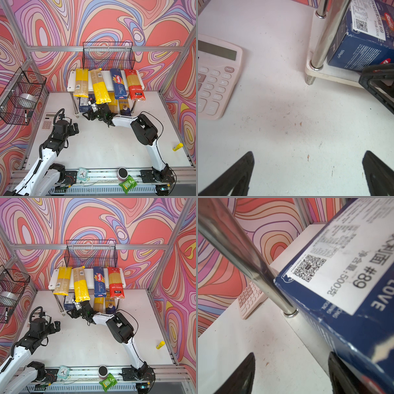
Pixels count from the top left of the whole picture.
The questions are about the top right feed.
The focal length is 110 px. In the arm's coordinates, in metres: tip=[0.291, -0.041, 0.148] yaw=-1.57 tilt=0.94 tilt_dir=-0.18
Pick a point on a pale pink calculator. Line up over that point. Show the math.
Pale pink calculator: pixel (199, 74)
Going straight down, the gripper lands at: (290, 156)
Error right in the picture ≈ -0.185 m
Error up in the picture ≈ 0.133 m
Picture right, in the arm's axes = (cos(yaw), sin(yaw)) = (cos(-1.57), sin(-1.57)) = (0.001, -1.000)
Picture up, in the arm's axes = (-sin(yaw), cos(yaw)) = (1.000, 0.001)
Move = error right × picture right + error up × picture up = -0.185 × (0.001, -1.000) + 0.133 × (1.000, 0.001) = (0.133, 0.185) m
New position = tip + move = (0.291, -0.041) + (0.133, 0.185) = (0.424, 0.144) m
Distance to move = √(0.133² + 0.185²) = 0.228 m
Lined up already (within 0.02 m)? 0.228 ≥ 0.02, so no
